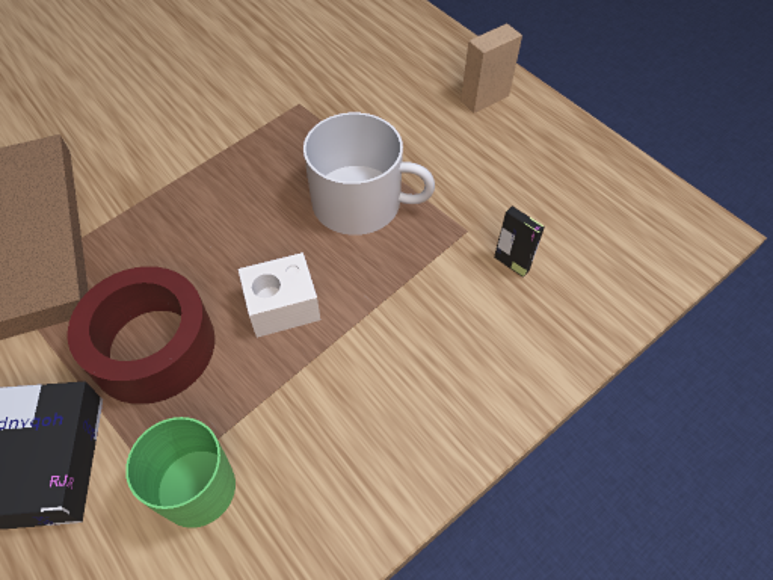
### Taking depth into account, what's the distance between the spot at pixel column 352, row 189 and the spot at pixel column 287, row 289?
Roughly 0.111m.

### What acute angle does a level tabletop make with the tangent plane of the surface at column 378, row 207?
Roughly 89 degrees.

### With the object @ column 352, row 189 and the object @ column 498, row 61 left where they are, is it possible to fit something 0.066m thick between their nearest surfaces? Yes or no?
Yes.

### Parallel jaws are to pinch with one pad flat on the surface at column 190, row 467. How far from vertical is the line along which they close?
Roughly 0 degrees.

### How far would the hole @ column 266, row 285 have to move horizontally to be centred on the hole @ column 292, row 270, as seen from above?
Roughly 0.028m.

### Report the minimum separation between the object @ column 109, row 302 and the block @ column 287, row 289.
Roughly 0.036m.

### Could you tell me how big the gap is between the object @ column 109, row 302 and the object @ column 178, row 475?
Roughly 0.053m.

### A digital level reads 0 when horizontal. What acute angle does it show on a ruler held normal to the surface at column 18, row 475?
Roughly 90 degrees.

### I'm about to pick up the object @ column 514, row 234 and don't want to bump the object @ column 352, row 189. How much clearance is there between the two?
Roughly 0.080m.

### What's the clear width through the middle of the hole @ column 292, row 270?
Roughly 0.012m.

